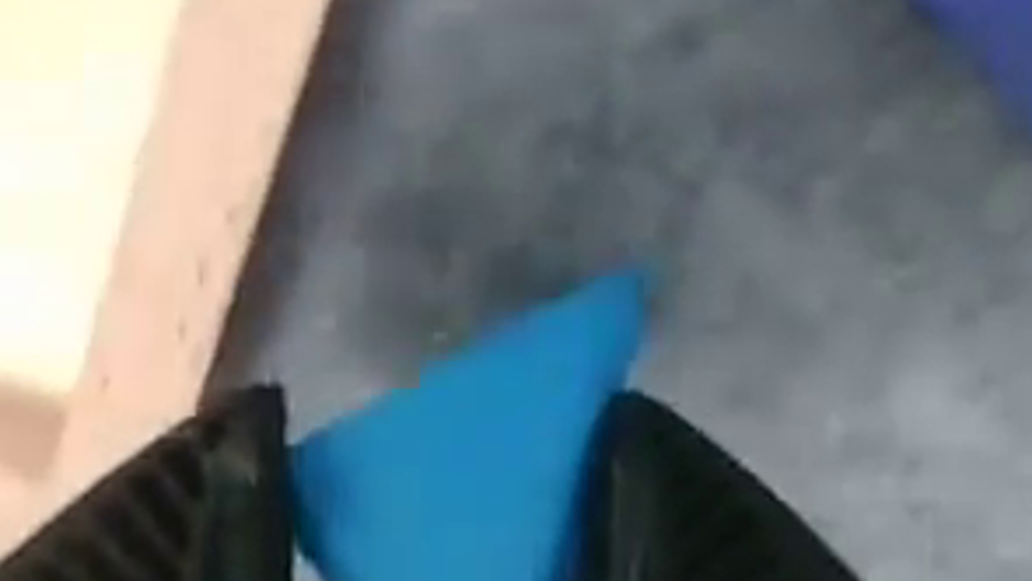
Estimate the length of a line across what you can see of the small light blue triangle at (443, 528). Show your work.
Physical size ~ 2.2 cm
Edges: (292, 493), (578, 561)
Size in the image = sqrt((578 - 292)**2 + (561 - 493)**2) = 294 px
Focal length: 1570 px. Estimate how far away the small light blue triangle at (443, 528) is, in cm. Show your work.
Depth = focal length * physical size / size in the image = 1570 * 2.2 / 294 = 11.7 cm
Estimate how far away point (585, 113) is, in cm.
12.1
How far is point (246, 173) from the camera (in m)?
0.11
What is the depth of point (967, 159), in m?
0.12
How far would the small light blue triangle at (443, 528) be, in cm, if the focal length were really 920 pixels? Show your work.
Depth = focal length * physical size / size in the image = 920 * 2.2 / 294 = 6.9 cm
